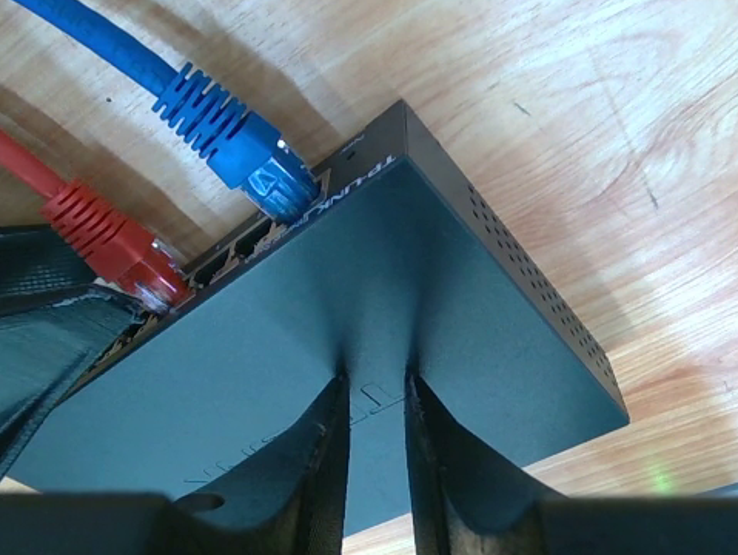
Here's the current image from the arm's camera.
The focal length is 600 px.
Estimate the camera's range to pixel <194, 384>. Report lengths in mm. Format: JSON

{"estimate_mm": 145}

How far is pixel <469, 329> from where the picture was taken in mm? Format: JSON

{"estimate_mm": 131}

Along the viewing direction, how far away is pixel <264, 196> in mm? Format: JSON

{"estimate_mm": 120}

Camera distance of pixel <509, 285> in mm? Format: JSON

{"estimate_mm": 124}

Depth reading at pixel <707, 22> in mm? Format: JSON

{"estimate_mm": 114}

